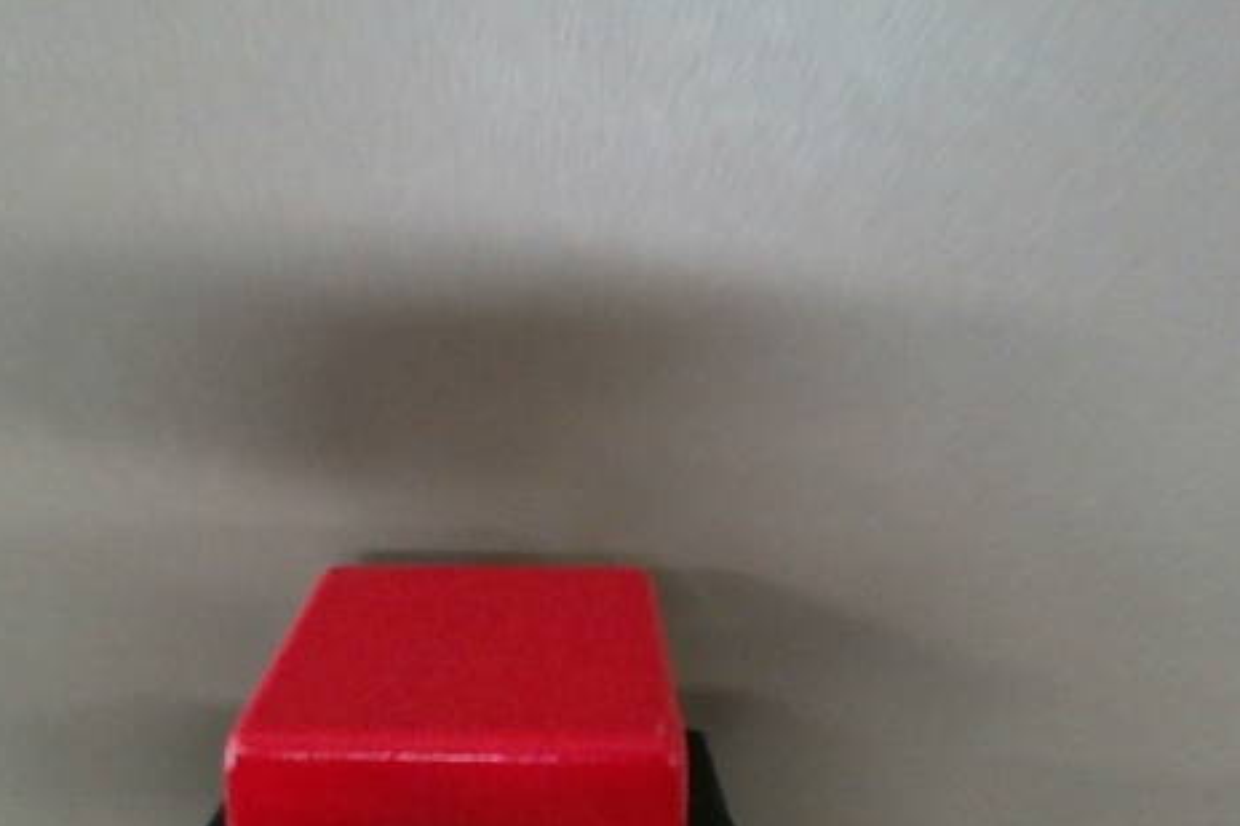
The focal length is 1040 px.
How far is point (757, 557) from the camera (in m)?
0.15
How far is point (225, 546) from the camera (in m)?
0.16
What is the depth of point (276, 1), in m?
0.14
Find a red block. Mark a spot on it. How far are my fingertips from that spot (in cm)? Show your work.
Where the fingertips would meet: pixel (483, 785), depth ≈ 16.4 cm
Red block: pixel (460, 755), depth ≈ 10.6 cm
Forward = object depth − fingertip depth = 10.6 − 16.4 = -5.8 cm
Right of the fingertips ≈ 0.1 cm
Down from the fingertips ≈ -2.5 cm
Straight-line distance = √(forward² + right² + down²) = √((-5.8)² + 0.1² + (-2.5)²) = 6.3 cm
